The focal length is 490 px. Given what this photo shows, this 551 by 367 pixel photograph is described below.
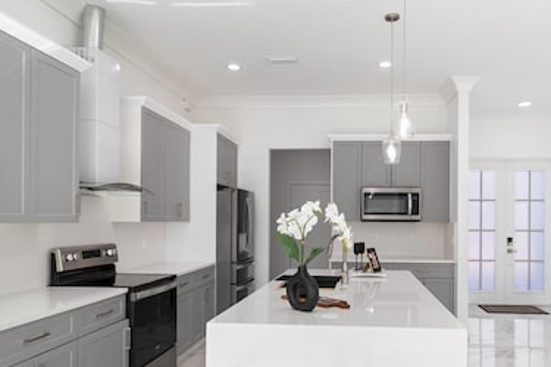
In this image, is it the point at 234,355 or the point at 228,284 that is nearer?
the point at 234,355

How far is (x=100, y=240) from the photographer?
404cm

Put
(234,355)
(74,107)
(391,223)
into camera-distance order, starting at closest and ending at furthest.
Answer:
(234,355), (74,107), (391,223)

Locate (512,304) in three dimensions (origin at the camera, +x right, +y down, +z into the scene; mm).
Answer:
(3453, 1763, 6683)

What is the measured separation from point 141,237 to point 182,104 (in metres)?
2.00

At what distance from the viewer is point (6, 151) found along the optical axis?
2622 millimetres

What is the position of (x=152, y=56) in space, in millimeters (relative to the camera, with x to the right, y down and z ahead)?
(-1135, -1174, 4917)

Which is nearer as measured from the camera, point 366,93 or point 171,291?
point 171,291

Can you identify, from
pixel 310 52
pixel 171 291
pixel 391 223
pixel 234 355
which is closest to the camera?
pixel 234 355

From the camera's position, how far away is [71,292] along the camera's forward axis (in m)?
3.11

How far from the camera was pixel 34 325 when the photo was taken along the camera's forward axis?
238cm

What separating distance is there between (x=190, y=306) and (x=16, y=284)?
5.26 ft

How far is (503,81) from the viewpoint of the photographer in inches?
207

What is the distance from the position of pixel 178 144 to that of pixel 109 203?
1.08 meters

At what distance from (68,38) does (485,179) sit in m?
5.63

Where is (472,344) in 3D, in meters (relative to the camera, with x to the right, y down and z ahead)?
(2.01, 1.64, 4.68)

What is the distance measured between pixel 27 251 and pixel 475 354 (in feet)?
12.4

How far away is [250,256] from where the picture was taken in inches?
229

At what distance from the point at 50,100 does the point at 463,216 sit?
4.03 m

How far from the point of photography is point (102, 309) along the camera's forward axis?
9.73 ft

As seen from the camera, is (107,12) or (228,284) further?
(228,284)

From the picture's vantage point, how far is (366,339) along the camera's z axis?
6.37 ft

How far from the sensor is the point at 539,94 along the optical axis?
18.8 feet
